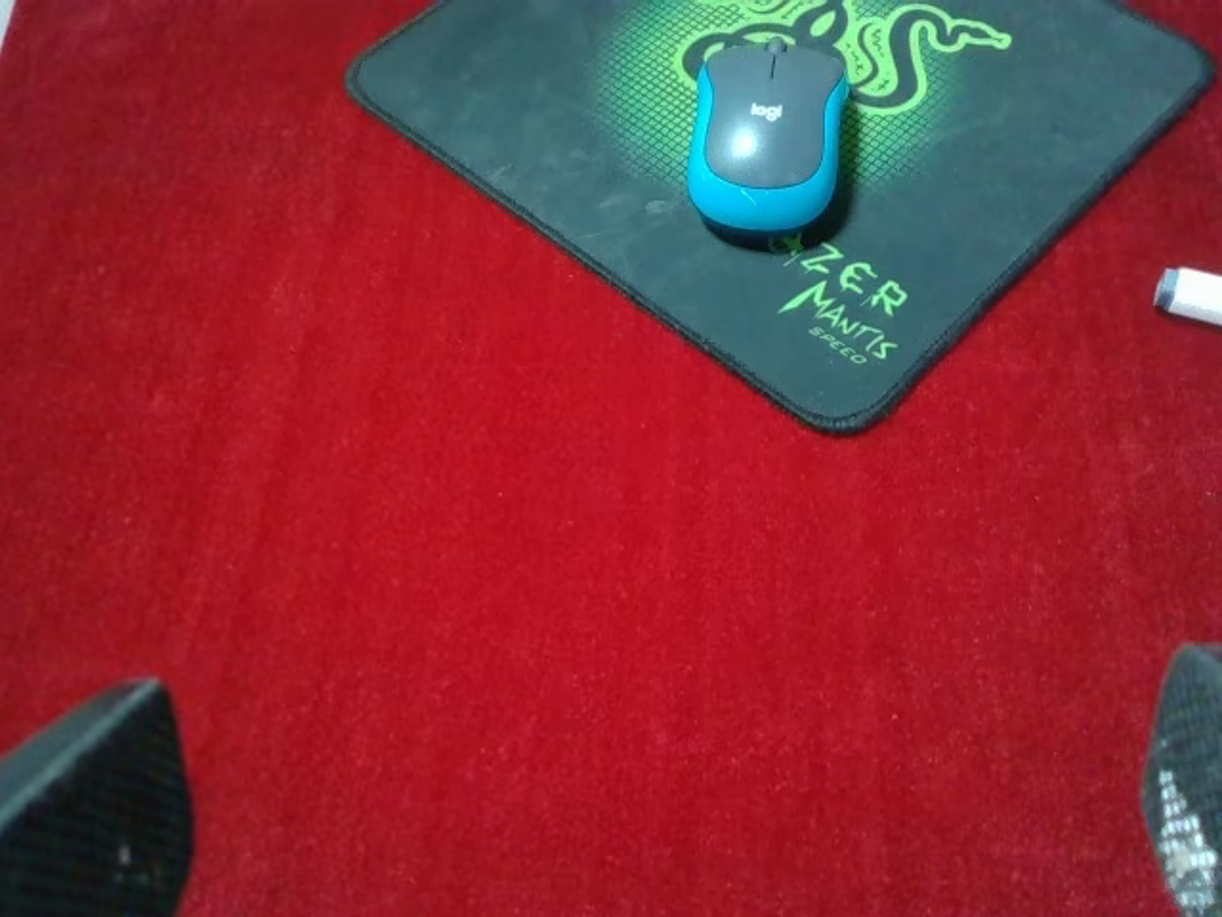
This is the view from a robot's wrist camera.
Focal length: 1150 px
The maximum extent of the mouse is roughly 8 cm.
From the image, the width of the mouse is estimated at 5 cm.
